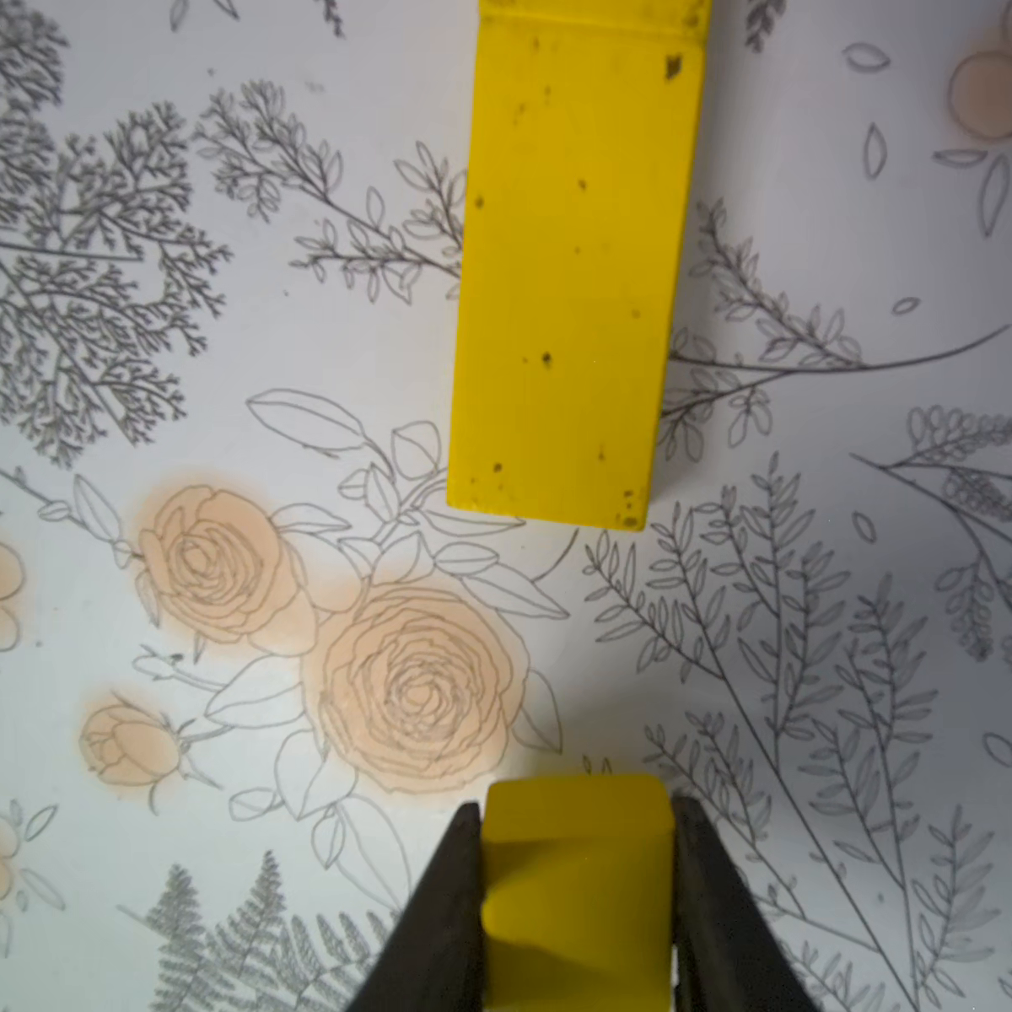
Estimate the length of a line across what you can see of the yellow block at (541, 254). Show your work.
Actual size ~ 3.0 cm
Edge pixels: (464, 249), (678, 265)
Size in the image = sqrt((678 - 464)**2 + (265 - 249)**2) = 215 px
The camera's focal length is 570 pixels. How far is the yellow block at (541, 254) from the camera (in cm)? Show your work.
Depth = focal length * actual size / size in the image = 570 * 3.0 / 215 = 8.0 cm
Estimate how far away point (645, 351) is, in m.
0.08
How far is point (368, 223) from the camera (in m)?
0.09
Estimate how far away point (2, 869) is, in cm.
11.6
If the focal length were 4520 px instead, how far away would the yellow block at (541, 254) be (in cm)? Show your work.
Depth = focal length * actual size / size in the image = 4520 * 3.0 / 215 = 63.1 cm
